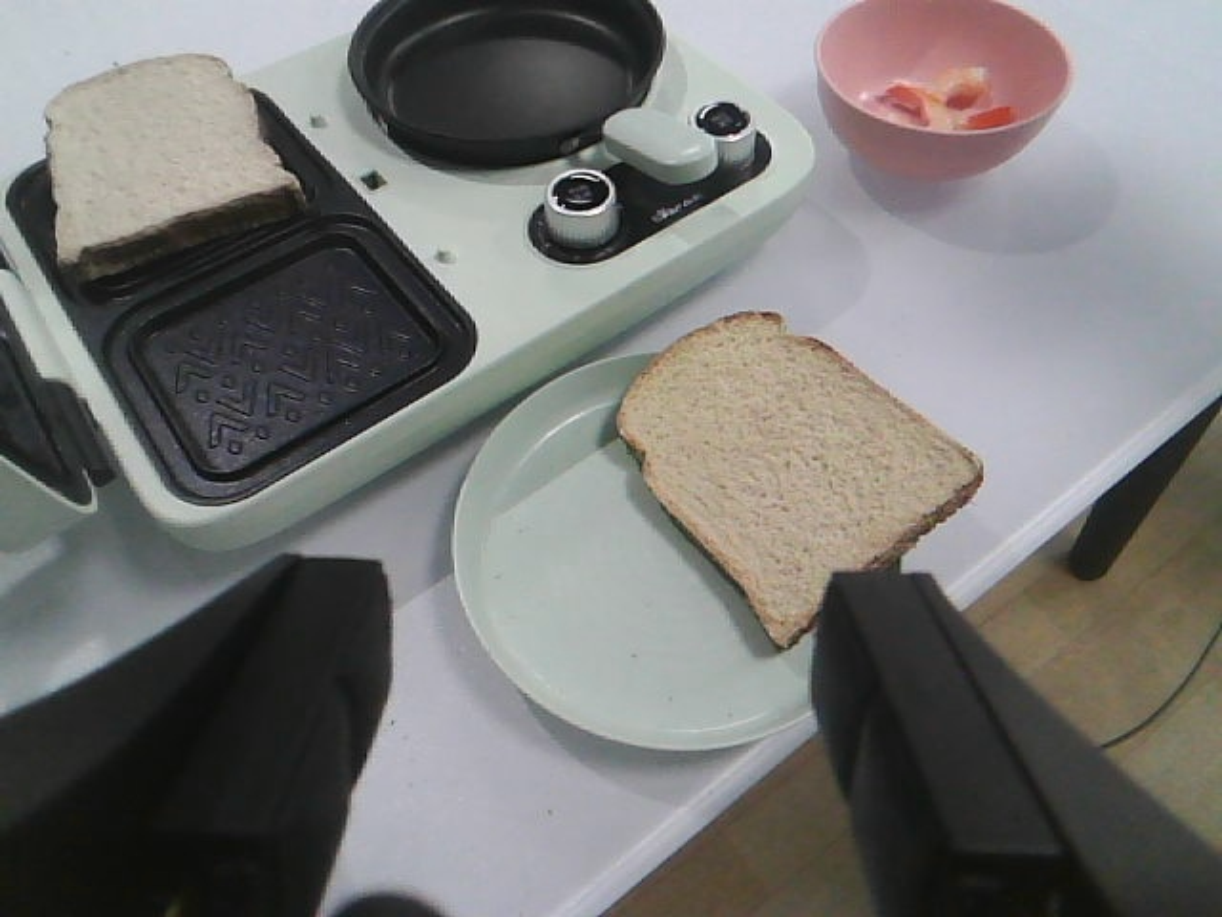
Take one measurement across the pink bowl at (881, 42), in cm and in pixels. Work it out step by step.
Real span ≈ 12.7 cm
Opposite edges: (820, 89), (1068, 89)
Apparent span = 1068 - 820 = 248 px
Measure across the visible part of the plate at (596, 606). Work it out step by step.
Real span ≈ 16.7 cm
Opposite edges: (514, 409), (707, 748)
Apparent span = sqrt((707 - 514)^2 + (748 - 409)^2) = 390 px
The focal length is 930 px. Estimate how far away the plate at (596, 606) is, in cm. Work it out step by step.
Distance from the camera = focal length * real span / apparent span = 930 * 16.7 / 390 = 39.8 cm
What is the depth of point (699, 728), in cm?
35.6
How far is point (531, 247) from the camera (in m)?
0.432
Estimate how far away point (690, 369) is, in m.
0.423
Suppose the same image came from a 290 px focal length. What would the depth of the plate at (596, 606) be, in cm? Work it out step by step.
Distance from the camera = focal length * real span / apparent span = 290 * 16.7 / 390 = 12.4 cm
